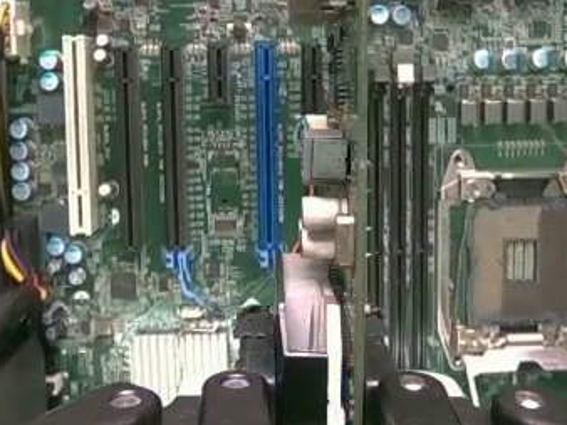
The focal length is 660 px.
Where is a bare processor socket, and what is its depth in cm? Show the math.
Position in the image: (515, 267)
Endpoints: (520, 170), (520, 340)
Span in pixels = 340 - 170 = 170 px
Physical span ≈ 7.9 cm
Depth = focal length × physical span / span in pixels = 660 × 7.9 / 170 = 30.7 cm
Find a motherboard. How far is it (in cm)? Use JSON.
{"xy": [207, 180], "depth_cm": 29.8}
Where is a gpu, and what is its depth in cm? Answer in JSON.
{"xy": [309, 308], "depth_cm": 12.6}
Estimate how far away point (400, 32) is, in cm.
29.5
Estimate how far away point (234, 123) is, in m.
0.296
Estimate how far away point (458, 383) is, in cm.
30.5
